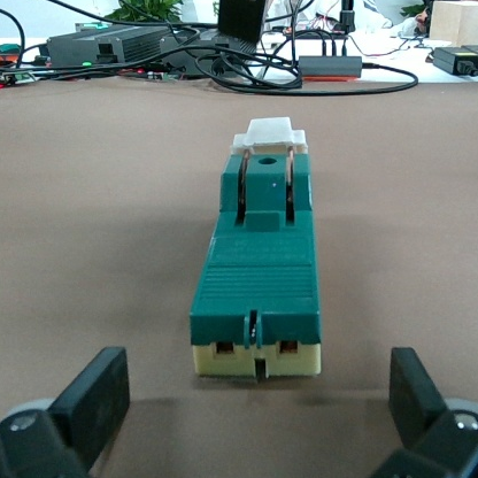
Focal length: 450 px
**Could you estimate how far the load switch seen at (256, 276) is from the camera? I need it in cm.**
About 16 cm.

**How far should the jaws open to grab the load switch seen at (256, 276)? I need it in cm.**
About 4 cm.

